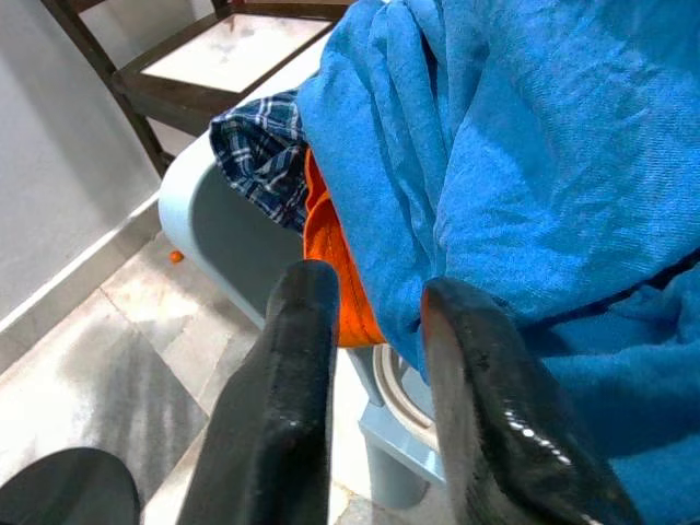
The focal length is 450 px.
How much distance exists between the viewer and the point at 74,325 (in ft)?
3.303

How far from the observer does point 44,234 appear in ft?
3.095

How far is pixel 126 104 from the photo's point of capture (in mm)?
876

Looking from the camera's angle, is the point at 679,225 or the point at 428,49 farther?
the point at 428,49

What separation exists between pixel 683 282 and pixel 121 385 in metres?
0.995

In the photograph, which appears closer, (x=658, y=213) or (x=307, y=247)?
(x=658, y=213)

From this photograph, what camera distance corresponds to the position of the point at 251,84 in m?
0.712

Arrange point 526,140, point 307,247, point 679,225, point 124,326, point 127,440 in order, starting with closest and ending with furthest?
point 679,225, point 526,140, point 307,247, point 127,440, point 124,326

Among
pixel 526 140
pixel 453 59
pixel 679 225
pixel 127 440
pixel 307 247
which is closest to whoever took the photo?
pixel 679 225

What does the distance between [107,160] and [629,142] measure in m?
1.109

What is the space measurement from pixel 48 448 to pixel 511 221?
1018mm

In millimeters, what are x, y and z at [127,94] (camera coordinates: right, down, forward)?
(-417, -308, 812)

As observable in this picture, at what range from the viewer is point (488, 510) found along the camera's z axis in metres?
0.058

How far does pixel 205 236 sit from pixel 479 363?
187mm

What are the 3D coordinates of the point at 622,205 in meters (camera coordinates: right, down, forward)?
(0.061, -0.013, 0.100)

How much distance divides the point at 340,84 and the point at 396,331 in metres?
0.109

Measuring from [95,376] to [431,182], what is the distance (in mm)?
985

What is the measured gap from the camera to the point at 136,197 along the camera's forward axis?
109.1 cm

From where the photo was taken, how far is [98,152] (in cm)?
97.4

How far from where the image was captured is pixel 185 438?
32.02 inches

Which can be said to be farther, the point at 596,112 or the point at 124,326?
the point at 124,326

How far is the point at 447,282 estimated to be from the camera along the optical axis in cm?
9.9

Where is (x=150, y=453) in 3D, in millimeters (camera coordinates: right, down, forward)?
(-372, 351, 805)
